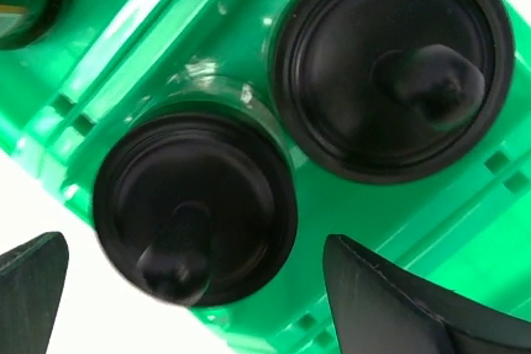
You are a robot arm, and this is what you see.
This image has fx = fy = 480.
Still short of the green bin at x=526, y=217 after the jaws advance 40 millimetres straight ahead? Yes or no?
Yes.
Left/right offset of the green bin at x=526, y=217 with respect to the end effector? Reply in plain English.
Lining my fingers up with the green bin at x=526, y=217 takes a sideways move of 164 millimetres right.
